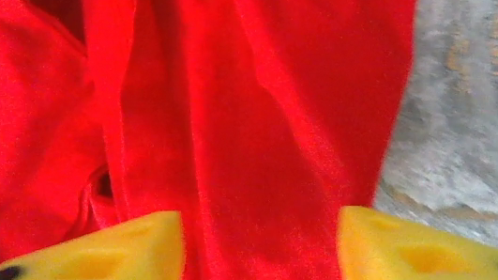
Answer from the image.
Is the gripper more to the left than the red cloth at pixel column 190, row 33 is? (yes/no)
no
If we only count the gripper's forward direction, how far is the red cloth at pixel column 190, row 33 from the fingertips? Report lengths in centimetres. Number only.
4.3
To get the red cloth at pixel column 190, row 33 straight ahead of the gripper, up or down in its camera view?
up
